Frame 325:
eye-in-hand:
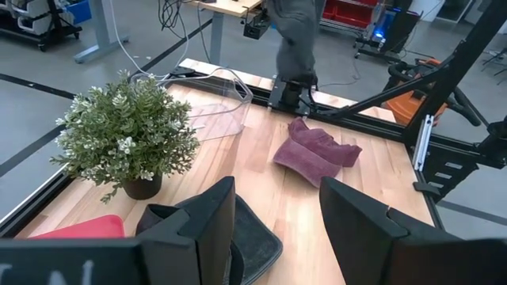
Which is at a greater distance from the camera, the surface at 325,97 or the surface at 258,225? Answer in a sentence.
My answer is the surface at 325,97.

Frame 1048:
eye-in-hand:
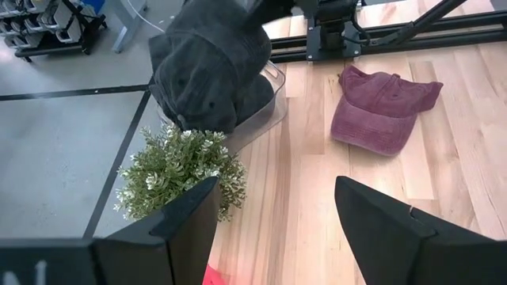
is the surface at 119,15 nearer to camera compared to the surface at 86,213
no

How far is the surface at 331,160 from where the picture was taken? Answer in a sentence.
It's roughly 0.514 metres from the lens.

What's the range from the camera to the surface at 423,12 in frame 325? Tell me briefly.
Roughly 3.813 metres from the viewpoint.

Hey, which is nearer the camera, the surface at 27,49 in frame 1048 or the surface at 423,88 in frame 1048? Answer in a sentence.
That would be the surface at 423,88 in frame 1048.

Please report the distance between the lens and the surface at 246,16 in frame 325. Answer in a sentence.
I'd estimate 2.075 metres.

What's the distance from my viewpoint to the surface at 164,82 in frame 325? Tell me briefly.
Estimated at 0.773 metres.

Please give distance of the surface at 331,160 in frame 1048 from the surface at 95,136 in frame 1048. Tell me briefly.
Estimated: 2.123 metres.

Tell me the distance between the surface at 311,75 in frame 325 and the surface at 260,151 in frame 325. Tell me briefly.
Somewhere around 0.266 metres.

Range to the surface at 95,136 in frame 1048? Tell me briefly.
2.062 metres or so.

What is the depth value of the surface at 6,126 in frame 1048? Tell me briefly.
Close to 2.388 metres.

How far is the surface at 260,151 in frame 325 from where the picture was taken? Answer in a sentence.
It's roughly 0.636 metres from the lens.

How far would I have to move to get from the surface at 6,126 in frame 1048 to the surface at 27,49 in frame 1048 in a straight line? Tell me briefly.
Approximately 0.993 metres.

